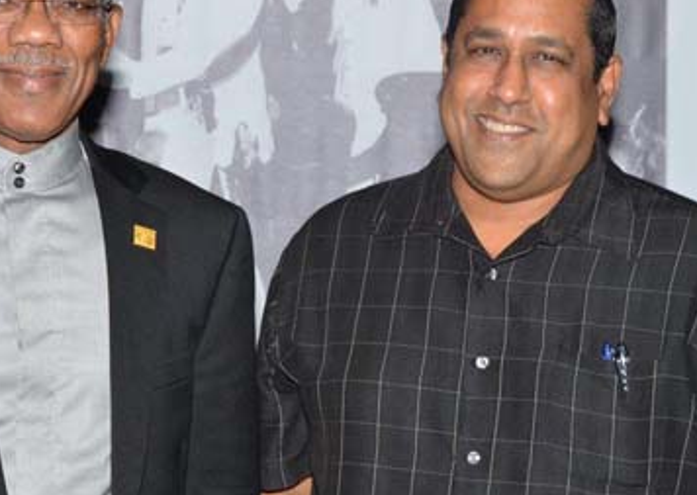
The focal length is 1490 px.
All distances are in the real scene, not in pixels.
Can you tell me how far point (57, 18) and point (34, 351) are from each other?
0.41 m

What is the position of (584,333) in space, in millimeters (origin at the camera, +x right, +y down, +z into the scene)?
(301, 110, 1909)

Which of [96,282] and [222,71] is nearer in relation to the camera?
[96,282]

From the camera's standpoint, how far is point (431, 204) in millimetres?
2045

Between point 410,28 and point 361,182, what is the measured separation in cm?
31

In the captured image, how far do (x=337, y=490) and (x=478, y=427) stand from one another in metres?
0.22

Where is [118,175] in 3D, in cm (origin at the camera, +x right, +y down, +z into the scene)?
(-30, -10, 197)

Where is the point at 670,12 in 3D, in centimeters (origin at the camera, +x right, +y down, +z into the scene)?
(61, -44, 284)

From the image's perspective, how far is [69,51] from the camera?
1.83 metres

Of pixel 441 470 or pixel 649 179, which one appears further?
pixel 649 179

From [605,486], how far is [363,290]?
421 millimetres

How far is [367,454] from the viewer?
77.2 inches

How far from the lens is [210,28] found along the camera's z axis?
2.86m

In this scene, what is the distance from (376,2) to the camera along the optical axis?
2.85 m

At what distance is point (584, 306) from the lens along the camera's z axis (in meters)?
1.92

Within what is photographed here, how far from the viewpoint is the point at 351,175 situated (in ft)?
9.45

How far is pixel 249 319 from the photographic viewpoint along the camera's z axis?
2003 millimetres

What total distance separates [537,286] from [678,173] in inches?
39.8

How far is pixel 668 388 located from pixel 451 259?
331 millimetres

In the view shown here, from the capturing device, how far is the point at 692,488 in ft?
6.24

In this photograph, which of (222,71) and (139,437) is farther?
(222,71)
